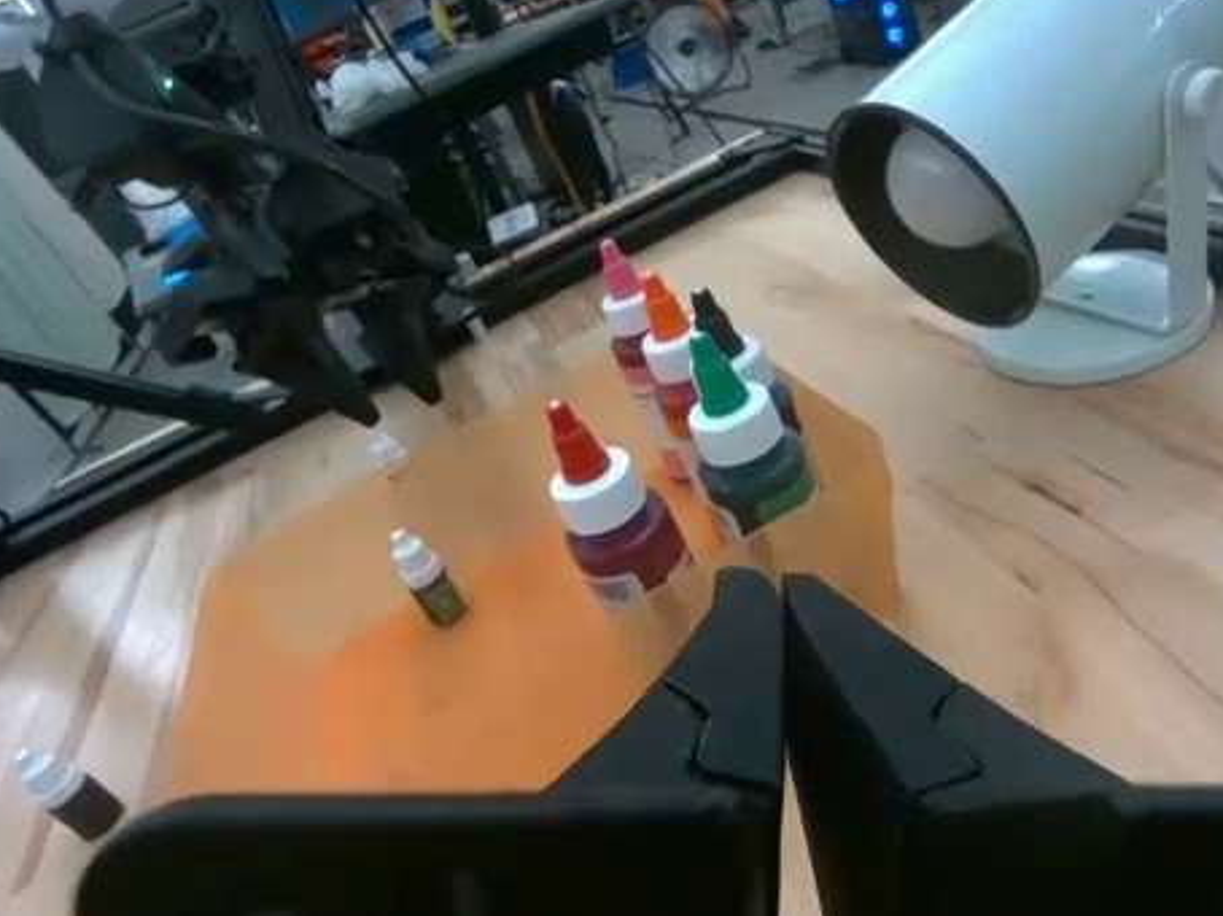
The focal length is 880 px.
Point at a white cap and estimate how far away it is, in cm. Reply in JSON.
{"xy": [602, 502], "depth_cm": 26.3}
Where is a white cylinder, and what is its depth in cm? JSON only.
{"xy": [1033, 84], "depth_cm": 30.4}
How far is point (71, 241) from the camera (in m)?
4.297
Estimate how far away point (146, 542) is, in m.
0.618
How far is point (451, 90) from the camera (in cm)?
119.5
